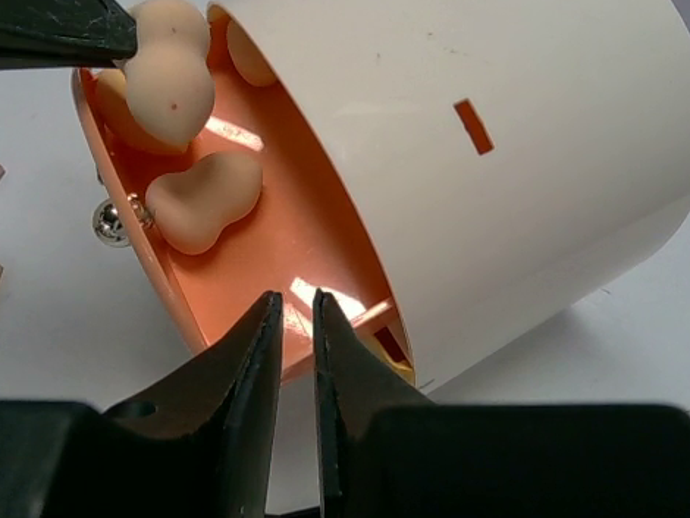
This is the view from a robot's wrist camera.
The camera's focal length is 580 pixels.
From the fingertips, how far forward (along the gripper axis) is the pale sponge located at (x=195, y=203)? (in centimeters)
about 8.5 centimeters
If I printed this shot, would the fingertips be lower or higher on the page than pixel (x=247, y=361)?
higher
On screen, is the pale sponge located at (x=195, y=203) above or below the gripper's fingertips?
above
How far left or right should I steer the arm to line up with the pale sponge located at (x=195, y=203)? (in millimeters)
left: 48 millimeters
